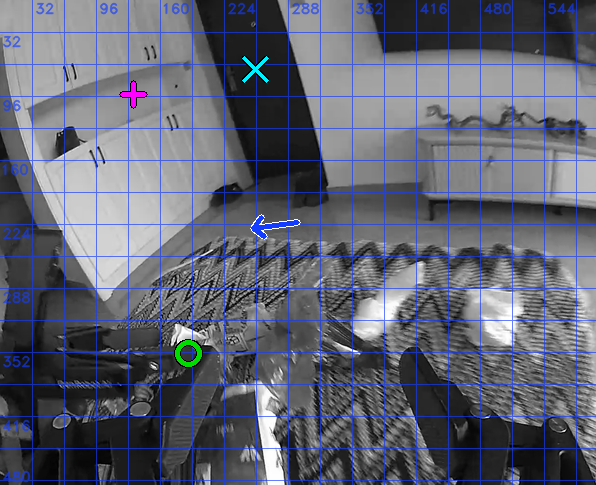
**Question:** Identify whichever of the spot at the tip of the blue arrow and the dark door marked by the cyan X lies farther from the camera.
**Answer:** the dark door marked by the cyan X

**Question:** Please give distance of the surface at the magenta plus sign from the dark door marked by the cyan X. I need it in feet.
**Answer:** 3.4 feet

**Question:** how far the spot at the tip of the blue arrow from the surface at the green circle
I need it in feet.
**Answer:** 5.3 feet

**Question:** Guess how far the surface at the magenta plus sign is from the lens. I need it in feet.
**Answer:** 6.2 feet

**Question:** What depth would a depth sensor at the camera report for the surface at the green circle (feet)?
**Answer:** 0.7 feet

